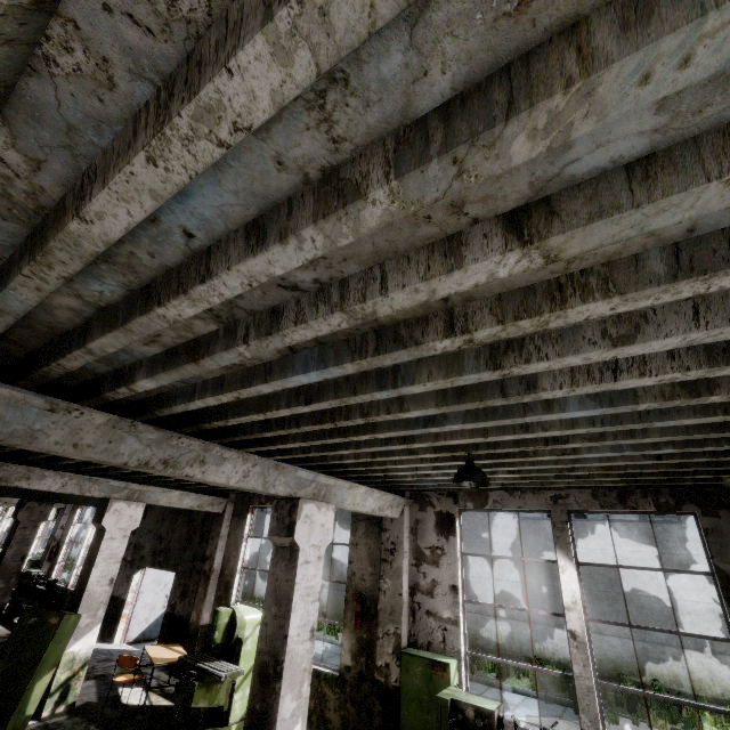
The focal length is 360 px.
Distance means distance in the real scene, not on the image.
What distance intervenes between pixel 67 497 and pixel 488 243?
53.4 feet

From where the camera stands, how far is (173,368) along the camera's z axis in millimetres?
2807

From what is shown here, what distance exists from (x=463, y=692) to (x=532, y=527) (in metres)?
11.4

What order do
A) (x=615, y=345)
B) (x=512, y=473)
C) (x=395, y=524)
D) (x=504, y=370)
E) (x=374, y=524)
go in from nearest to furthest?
(x=615, y=345)
(x=504, y=370)
(x=512, y=473)
(x=395, y=524)
(x=374, y=524)

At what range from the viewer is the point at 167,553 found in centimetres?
1192

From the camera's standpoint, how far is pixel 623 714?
30.0 ft

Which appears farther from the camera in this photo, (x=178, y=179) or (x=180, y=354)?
(x=180, y=354)

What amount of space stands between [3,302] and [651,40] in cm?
306

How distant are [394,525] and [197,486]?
5.70 meters

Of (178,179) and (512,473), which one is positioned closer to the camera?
(178,179)

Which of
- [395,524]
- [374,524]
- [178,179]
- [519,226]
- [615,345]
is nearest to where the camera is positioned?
[178,179]

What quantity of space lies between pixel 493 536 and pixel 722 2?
58.1 ft

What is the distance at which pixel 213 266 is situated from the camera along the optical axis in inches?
69.7

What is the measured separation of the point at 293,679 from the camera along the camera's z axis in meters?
4.61

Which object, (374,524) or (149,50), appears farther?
(374,524)

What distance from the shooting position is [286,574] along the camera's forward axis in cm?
506

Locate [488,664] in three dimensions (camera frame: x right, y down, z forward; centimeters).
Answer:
(407, 984, 1200)

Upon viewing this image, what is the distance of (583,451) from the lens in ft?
13.8

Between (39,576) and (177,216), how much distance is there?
18.6 meters

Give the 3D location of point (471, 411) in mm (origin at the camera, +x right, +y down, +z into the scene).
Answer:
(1020, 442, 3492)

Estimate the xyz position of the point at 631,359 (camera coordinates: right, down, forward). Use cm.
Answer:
(178, -3, 244)

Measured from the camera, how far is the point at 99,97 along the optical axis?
3.99ft

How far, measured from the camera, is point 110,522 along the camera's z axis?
27.5 feet
